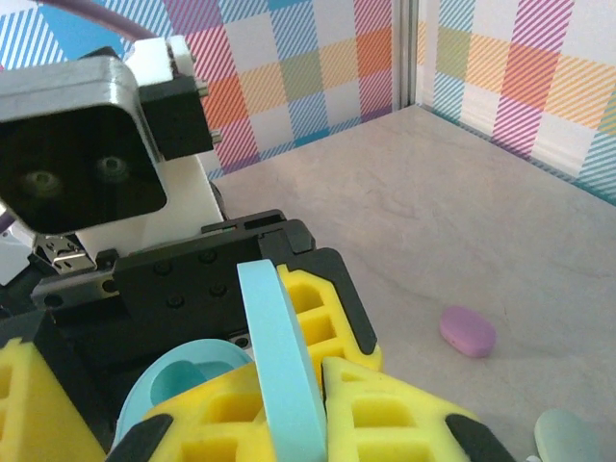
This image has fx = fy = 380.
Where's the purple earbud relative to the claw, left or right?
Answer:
Pretty sure it's right.
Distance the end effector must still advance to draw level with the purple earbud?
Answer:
Around 0.245 meters forward.
